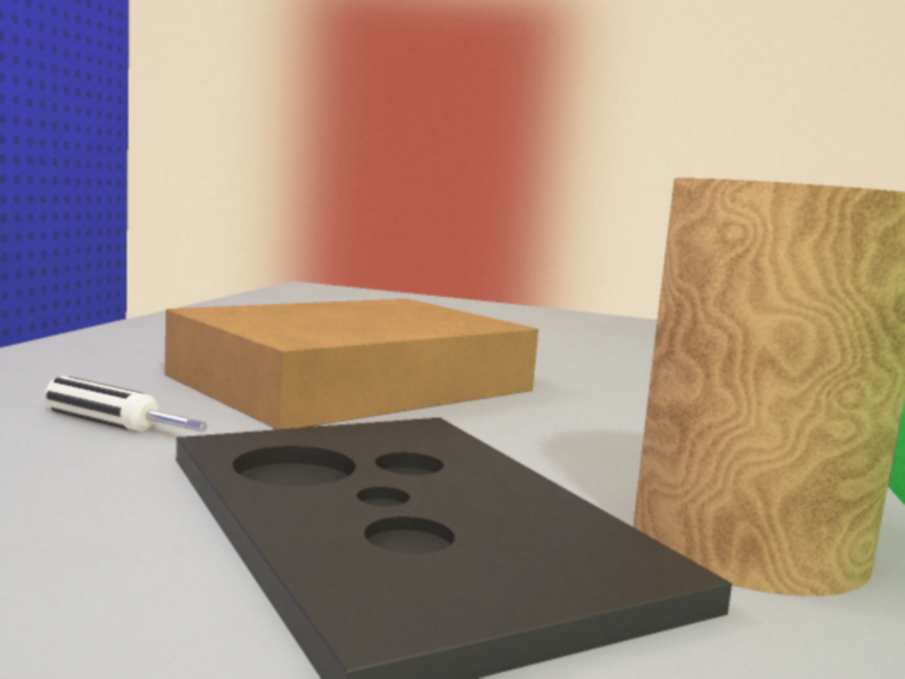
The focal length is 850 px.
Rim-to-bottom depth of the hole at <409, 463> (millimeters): 8 mm
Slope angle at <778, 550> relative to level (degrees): 90°
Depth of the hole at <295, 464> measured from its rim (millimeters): 9 mm
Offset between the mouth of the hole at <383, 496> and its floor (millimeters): 5 mm
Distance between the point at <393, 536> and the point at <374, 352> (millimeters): 191 mm
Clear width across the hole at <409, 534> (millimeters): 34 mm
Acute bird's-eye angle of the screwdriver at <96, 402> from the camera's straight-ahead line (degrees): 66°
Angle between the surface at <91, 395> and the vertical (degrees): 38°
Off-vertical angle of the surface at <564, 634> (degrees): 0°
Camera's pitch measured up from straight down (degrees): 80°
